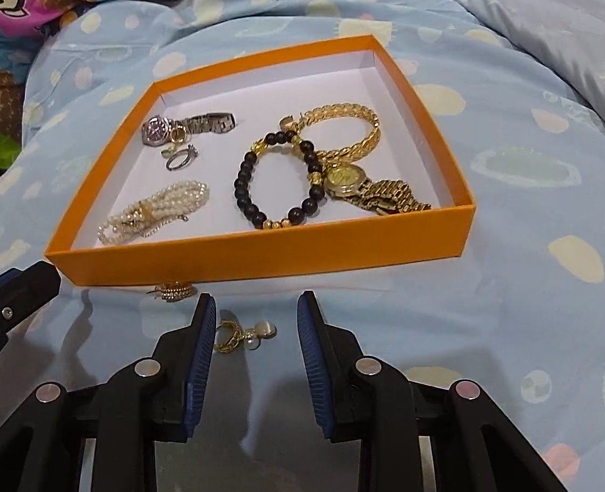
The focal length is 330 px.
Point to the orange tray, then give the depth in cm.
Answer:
(254, 255), 13.4 cm

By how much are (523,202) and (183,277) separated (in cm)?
17.4

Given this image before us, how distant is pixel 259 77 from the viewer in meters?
0.27

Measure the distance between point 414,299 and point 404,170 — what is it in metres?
0.08

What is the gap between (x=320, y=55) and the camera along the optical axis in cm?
25.2

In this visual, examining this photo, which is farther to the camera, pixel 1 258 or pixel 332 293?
pixel 1 258

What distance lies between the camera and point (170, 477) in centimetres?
9.8

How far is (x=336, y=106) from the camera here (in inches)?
8.51

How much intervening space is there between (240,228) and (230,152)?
0.07 meters

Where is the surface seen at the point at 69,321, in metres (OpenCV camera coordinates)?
(-0.125, 0.045, 0.148)

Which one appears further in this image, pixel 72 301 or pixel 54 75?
pixel 54 75

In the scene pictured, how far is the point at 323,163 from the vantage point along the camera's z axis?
17.7 cm

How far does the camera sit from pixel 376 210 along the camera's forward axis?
16.2cm

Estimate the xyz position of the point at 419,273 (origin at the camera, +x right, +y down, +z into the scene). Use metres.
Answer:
(0.049, 0.012, 0.135)

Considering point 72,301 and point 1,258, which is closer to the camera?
point 72,301

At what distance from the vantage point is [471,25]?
28.4cm

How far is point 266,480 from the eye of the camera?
96 mm

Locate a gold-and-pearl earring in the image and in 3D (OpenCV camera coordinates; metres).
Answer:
(243,335), at (-0.023, 0.036, 0.132)

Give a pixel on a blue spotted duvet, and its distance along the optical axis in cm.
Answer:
(524, 161), 16.3 cm

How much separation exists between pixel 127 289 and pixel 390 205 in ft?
0.45
